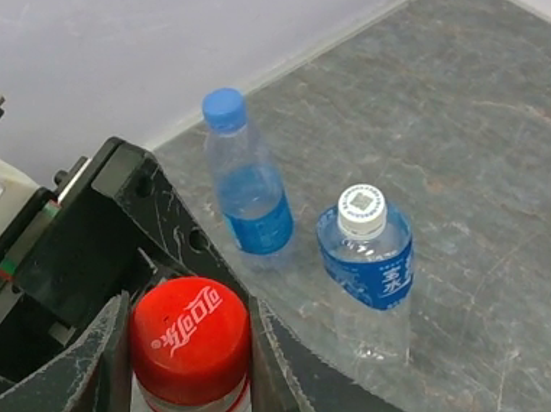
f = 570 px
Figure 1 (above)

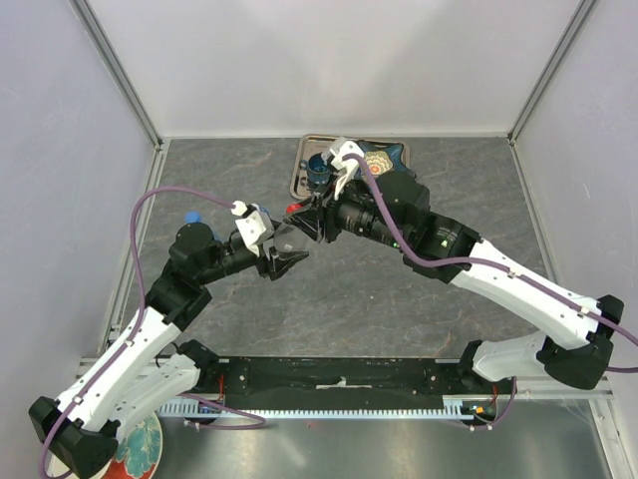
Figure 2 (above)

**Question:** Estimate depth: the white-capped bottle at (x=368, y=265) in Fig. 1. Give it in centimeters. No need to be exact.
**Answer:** 38 centimeters

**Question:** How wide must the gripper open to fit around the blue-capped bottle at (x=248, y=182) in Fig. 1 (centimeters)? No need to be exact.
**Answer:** 5 centimeters

